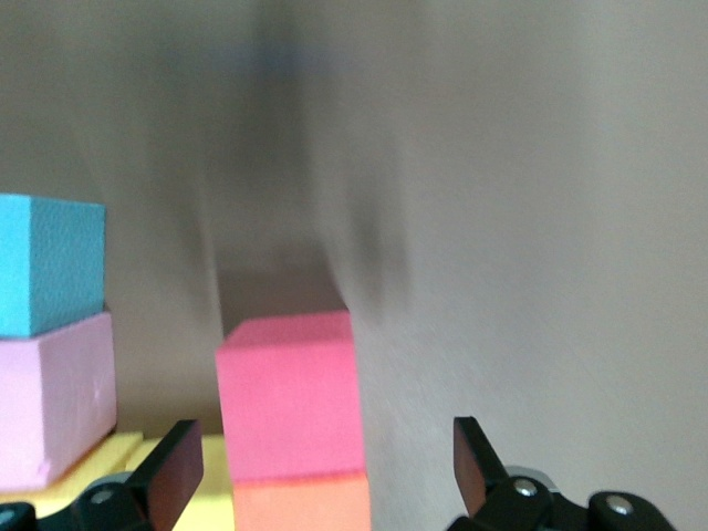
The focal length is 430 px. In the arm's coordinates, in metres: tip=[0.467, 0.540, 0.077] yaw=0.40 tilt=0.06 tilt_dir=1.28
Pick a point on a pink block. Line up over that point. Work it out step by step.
Pink block: pixel (58, 375)
Spot straight below the gripper: (328, 415)
Gap right in the picture ~ -0.121 m
Gap up in the picture ~ 0.011 m
Picture right, in the arm's axes = (cos(yaw), sin(yaw)) = (cos(0.40), sin(0.40)) = (0.921, 0.389)
Picture up, in the arm's axes = (-sin(yaw), cos(yaw)) = (-0.389, 0.921)
Move = gap right * picture right + gap up * picture up = -0.121 * (0.921, 0.389) + 0.011 * (-0.389, 0.921) = (-0.116, -0.037) m
New position = tip + move = (0.467, 0.540) + (-0.116, -0.037) = (0.351, 0.503) m
Distance to move = sqrt((-0.116)**2 + (-0.037)**2) = 0.122 m
Lined up before the move (within 0.02 m)? 0.122 >= 0.02, so no
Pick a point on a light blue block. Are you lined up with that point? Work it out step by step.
Light blue block: pixel (52, 238)
Spot straight below the gripper: (328, 415)
Gap right in the picture ~ -0.120 m
Gap up in the picture ~ 0.073 m
Picture right, in the arm's axes = (cos(yaw), sin(yaw)) = (cos(0.40), sin(0.40)) = (0.921, 0.389)
Picture up, in the arm's axes = (-sin(yaw), cos(yaw)) = (-0.389, 0.921)
Move = gap right * picture right + gap up * picture up = -0.120 * (0.921, 0.389) + 0.073 * (-0.389, 0.921) = (-0.139, 0.021) m
New position = tip + move = (0.467, 0.540) + (-0.139, 0.021) = (0.328, 0.561) m
Distance to move = sqrt((-0.139)**2 + 0.021**2) = 0.141 m
Lined up (within 0.02 m)? 0.141 >= 0.02, so no
